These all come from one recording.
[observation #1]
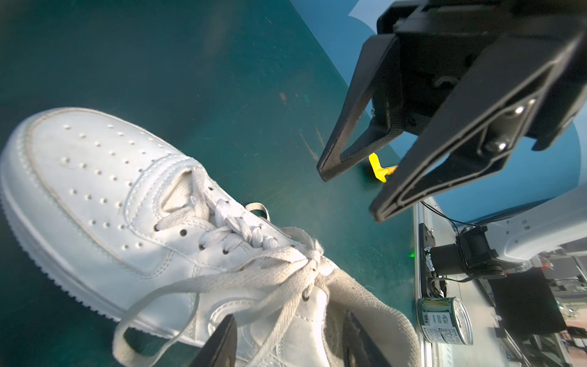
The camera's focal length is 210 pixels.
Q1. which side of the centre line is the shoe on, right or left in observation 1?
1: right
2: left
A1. 2

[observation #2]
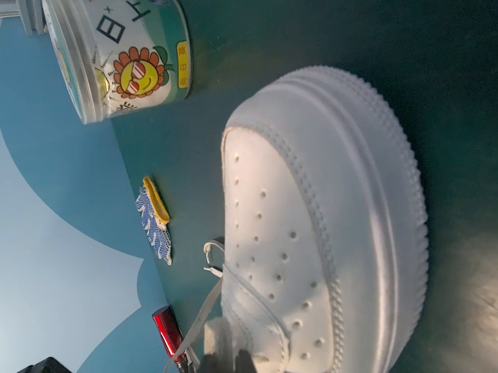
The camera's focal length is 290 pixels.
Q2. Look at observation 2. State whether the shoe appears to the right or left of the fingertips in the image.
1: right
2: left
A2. 1

